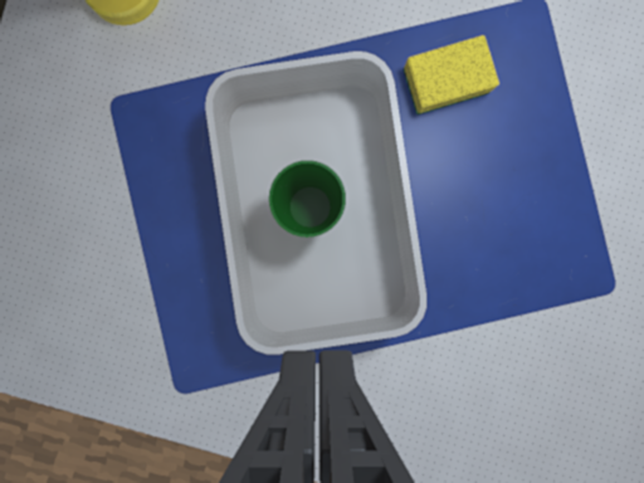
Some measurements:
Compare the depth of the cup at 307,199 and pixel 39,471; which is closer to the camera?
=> the cup at 307,199
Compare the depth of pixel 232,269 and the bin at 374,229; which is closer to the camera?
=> pixel 232,269
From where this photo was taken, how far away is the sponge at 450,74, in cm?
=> around 43.4 centimetres
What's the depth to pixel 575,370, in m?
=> around 0.457 metres
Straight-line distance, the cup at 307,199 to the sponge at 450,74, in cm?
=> around 21.5 centimetres
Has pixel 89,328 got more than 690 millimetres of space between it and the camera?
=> no
